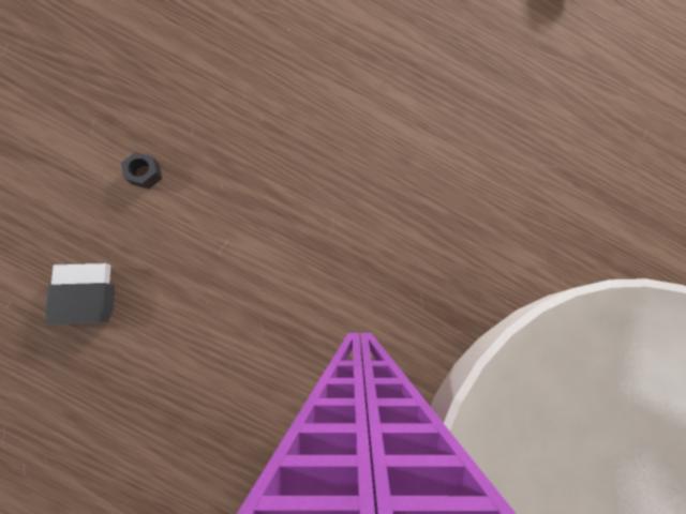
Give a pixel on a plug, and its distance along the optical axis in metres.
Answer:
(79, 295), 0.155 metres

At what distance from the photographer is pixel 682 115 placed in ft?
0.786

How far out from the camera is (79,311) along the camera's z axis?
153 mm

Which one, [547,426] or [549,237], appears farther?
[549,237]

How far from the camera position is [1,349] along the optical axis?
6.12 inches

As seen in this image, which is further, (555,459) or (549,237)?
(549,237)

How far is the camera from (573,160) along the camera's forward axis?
219mm

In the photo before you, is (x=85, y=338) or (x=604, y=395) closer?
(x=85, y=338)

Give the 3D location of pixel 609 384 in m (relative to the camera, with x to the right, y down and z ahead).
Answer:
(0.147, 0.070, 0.179)

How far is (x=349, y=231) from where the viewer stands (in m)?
0.189

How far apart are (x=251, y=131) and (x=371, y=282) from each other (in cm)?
11.4

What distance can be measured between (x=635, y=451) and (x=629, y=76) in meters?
0.253

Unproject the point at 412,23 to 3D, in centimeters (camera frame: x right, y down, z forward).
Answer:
(4.8, -16.2, 22.4)

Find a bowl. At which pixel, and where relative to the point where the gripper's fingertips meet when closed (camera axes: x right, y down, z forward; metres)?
[579,401], offset (0.125, 0.044, 0.035)

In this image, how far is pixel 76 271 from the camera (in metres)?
0.158

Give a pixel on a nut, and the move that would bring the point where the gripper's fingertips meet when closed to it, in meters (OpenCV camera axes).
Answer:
(138, 163), offset (-0.119, -0.087, 0.031)

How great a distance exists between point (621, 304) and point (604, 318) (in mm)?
14

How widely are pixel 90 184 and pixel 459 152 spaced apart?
0.708 ft

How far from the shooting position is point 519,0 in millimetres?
241

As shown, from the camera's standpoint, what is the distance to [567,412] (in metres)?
0.181
